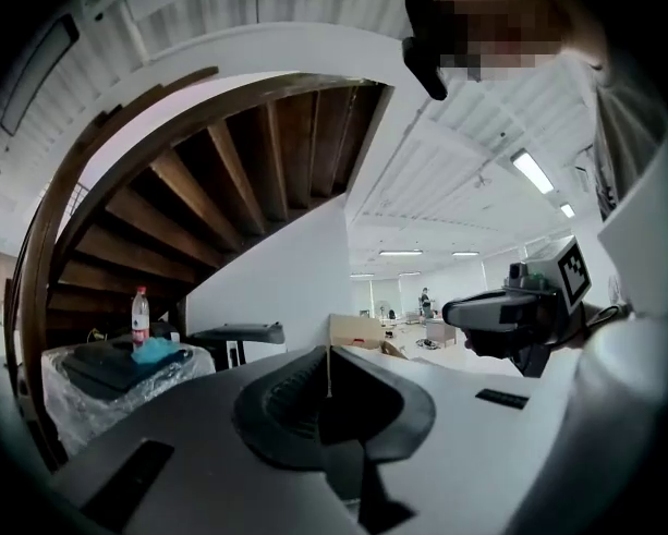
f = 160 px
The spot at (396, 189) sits 186 cm from the camera.
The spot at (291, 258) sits 158 cm from the camera.
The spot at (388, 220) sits 253 cm from the camera.
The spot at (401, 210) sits 236 cm from the camera.
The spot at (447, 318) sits 15 cm from the camera.
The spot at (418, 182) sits 173 cm from the camera.
